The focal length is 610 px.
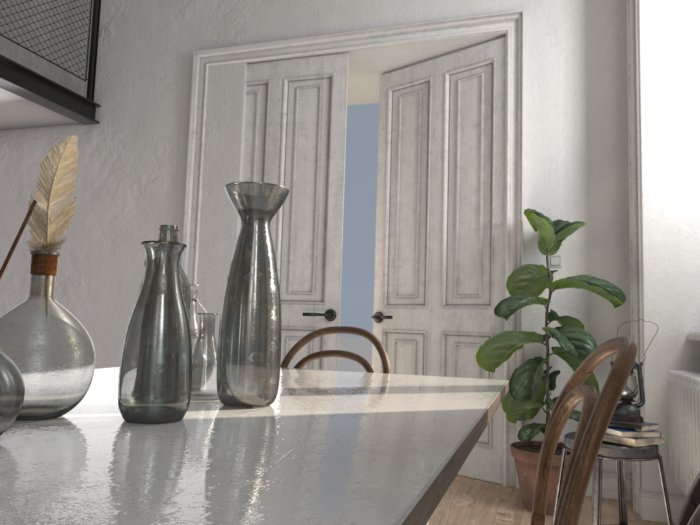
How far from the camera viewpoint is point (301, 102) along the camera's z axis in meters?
4.32

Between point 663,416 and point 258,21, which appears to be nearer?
point 663,416

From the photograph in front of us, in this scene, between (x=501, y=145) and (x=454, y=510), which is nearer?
(x=454, y=510)

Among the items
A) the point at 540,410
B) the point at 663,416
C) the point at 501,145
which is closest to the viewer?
the point at 663,416

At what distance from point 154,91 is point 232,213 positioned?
122cm

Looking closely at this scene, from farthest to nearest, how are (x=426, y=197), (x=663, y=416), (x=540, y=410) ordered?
(x=426, y=197) → (x=540, y=410) → (x=663, y=416)

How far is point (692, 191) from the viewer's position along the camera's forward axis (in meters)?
3.13

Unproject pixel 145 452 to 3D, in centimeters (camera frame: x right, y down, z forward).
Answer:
(-22, 20, 66)

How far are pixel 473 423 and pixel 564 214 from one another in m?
3.00

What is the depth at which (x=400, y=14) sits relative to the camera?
4114 millimetres

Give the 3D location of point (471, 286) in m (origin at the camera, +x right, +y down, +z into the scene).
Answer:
(0.78, 0.12, 3.91)

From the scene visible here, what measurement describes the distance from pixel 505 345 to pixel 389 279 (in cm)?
114

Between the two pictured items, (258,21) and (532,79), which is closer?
(532,79)

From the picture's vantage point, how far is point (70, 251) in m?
4.77

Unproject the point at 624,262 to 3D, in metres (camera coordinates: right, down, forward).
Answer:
(1.60, -0.03, 3.53)

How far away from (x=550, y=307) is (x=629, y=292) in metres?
0.44

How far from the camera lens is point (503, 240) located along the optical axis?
377 centimetres

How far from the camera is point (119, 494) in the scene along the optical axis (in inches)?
19.6

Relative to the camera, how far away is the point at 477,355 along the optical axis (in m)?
3.50

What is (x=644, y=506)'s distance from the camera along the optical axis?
9.97 ft

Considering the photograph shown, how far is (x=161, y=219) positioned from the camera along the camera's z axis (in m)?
4.54

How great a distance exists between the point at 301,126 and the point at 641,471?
9.82 ft

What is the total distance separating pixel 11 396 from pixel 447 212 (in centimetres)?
360
